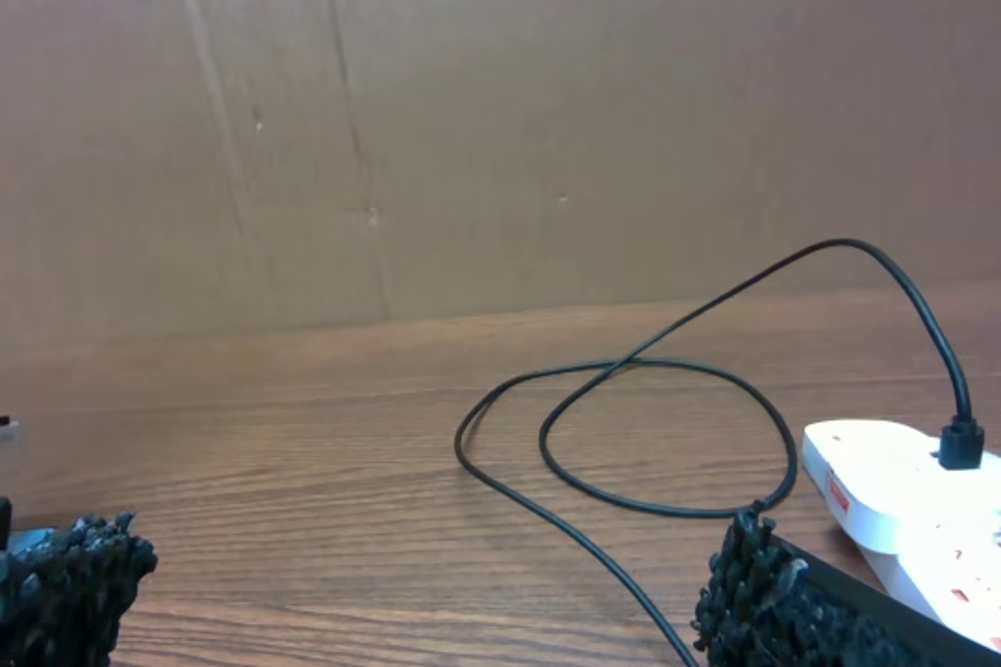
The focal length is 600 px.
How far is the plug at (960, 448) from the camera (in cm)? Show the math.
Real size: about 2.3 cm
Edges: (958, 468), (965, 419)
Size in the image = sqrt((965 - 958)^2 + (468 - 419)^2) = 49 px
Distance from the camera = focal length * real size / size in the image = 600 * 2.3 / 49 = 28.2 cm
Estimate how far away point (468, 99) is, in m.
0.555
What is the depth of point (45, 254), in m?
0.702
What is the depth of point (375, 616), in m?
0.312
